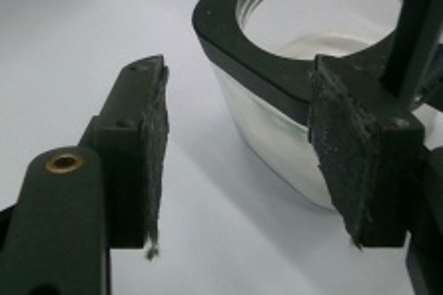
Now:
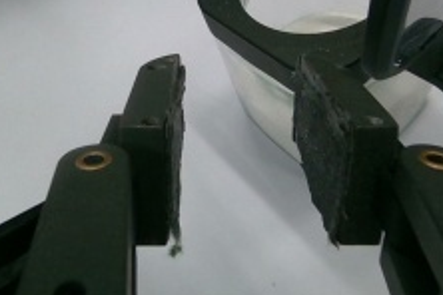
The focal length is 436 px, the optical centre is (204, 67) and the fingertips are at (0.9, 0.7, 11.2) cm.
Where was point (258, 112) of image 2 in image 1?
[256, 140]
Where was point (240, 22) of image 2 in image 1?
[236, 45]
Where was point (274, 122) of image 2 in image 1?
[274, 151]
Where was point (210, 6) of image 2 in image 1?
[205, 28]
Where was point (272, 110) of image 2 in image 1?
[272, 139]
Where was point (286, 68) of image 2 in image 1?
[286, 95]
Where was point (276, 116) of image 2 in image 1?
[276, 145]
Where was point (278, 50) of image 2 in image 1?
[276, 76]
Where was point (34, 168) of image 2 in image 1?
[13, 192]
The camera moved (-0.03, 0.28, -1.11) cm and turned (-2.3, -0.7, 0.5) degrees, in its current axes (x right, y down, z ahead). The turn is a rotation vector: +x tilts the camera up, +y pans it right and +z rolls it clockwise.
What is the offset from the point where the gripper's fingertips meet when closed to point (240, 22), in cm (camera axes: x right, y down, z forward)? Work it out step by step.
Same point in image 1: (236, 45)
Lens distortion: small
Corrected for the turn = (236, 45) rotated by (2.3, 0.7, -0.5) degrees = (241, 27)
Parallax in y = 27 - 22 = 5 px, too small to triangulate
Estimated depth: about 15.0 cm
Right of the camera = (x - centre x) * depth / focal length = (240 - 204) * 15.0 / 436 = 1.2 cm
Down from the camera = (y - centre y) * depth / focal length = (22 - 67) * 15.0 / 436 = -1.5 cm
Offset = (right, down, depth) - fingertips = (1.2, -1.5, 15.0) - (0.9, 0.7, 11.2) = (0.3, -2.2, 3.8) cm
Between the fingers? no
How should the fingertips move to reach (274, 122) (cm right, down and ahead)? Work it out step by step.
Same point in image 1: (274, 151)
Lens distortion: small
Corrected for the turn = (274, 151) rotated by (2.3, 0.7, -0.5) degrees = (280, 132)
Parallax in y = 132 - 122 = 10 px
Pixels from centre = 132 - 67 = 65 px
Depth = (focal length * move down - pixels from centre * move ahead) / parallax = (436 * 0.28 - 65 * (-1.11)) / 10 = (122.08 - (-72.15)) / 10 = 194.23 / 10 = 19.4 cm
Right of the camera = (x - centre x) * depth / focal length = (274 - 204) * 19.4 / 436 = 3.1 cm
Down from the camera = (y - centre y) * depth / focal length = (122 - 67) * 19.4 / 436 = 2.4 cm
Offset = (right, down, depth) - fingertips = (3.1, 2.4, 19.4) - (0.9, 0.7, 11.2) = (2.2, 1.7, 8.2) cm
Between the fingers? no
